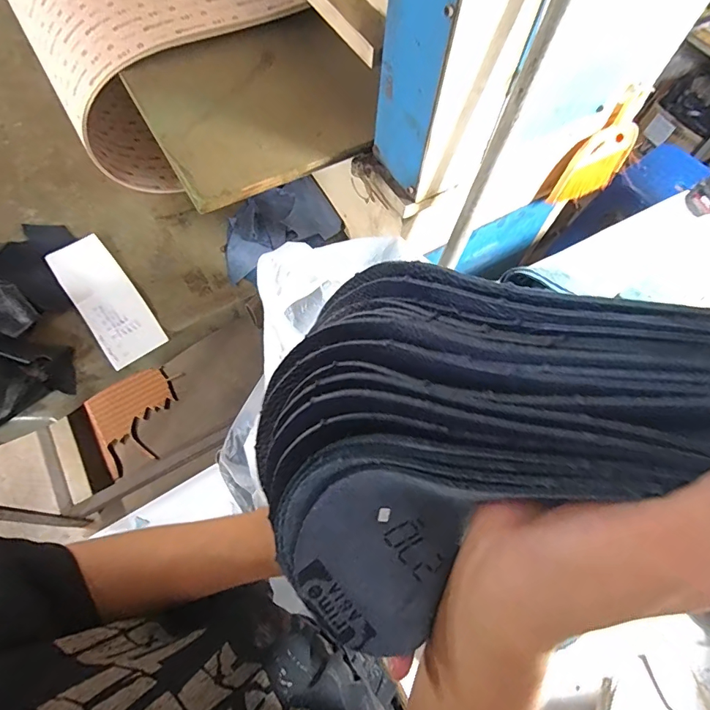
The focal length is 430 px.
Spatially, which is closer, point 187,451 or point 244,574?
point 244,574

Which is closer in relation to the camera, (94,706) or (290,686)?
(94,706)

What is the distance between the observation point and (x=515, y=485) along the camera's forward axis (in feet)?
0.507

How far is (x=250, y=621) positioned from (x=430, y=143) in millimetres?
528

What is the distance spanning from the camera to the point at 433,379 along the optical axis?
178 mm

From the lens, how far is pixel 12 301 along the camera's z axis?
75.0cm

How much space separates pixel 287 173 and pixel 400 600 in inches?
20.97

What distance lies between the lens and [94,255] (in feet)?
2.675

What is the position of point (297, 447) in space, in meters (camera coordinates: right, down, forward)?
(-0.030, 0.048, 0.221)

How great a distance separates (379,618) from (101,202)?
0.962 m

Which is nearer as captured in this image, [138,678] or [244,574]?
[138,678]

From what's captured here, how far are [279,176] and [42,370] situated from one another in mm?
509

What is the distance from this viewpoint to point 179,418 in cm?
155.2

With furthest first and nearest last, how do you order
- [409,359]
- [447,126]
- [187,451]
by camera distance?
[187,451], [447,126], [409,359]

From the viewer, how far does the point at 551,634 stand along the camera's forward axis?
0.165 m

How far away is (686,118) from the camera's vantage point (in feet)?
6.078

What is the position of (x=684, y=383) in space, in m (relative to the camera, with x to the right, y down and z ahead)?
(0.103, 0.009, 0.134)

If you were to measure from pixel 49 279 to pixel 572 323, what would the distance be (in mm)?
900

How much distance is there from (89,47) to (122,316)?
425 millimetres

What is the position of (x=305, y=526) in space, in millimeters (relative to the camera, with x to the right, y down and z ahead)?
(-24, 82, 205)

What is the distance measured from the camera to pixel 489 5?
396 mm

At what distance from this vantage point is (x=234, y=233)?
33.44 inches

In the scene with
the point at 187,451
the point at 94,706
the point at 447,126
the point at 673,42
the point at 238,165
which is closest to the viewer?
the point at 94,706
